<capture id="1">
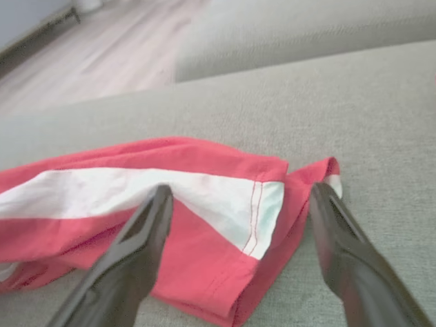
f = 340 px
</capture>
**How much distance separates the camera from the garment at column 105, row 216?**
It's 8.4 inches away.

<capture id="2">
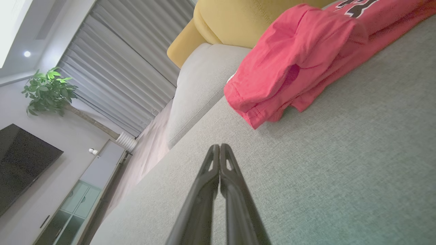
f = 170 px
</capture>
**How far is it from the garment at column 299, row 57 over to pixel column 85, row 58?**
It comes to 172.0 inches.

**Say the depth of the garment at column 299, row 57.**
Approximately 6.2 inches.

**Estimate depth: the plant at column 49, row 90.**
Roughly 103.3 inches from the viewpoint.

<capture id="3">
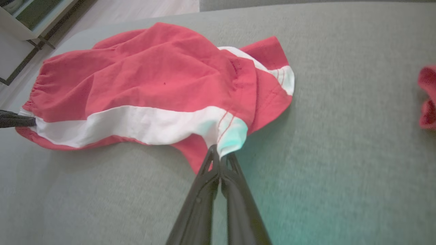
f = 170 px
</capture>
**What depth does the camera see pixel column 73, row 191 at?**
Roughly 7.5 inches.

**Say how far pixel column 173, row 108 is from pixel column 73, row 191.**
Approximately 6.4 inches.

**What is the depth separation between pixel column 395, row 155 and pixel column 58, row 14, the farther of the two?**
My estimate is 53.3 inches.

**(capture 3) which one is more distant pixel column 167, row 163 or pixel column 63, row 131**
It would be pixel column 63, row 131.

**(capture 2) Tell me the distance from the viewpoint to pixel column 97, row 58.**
It's about 129.3 inches away.

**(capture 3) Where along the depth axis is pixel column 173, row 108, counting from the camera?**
6.0 inches.

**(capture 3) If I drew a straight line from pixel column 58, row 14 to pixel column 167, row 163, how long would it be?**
The distance is about 89.7 inches.

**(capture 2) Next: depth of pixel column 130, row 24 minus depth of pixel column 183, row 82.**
Around 74.4 inches, I think.

